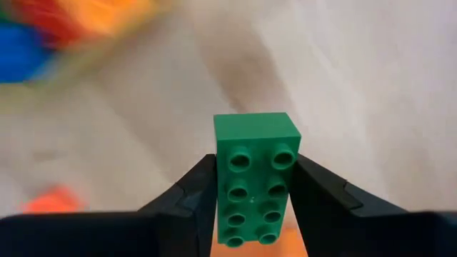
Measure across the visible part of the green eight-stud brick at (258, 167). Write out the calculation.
Actual size ~ 6.5 cm
Opposite edges: (256, 113), (261, 243)
Size in pixels = sqrt((261 - 256)**2 + (243 - 113)**2) = 130 px
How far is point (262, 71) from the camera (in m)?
0.190
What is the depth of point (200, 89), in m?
0.196
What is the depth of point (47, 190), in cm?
23.5
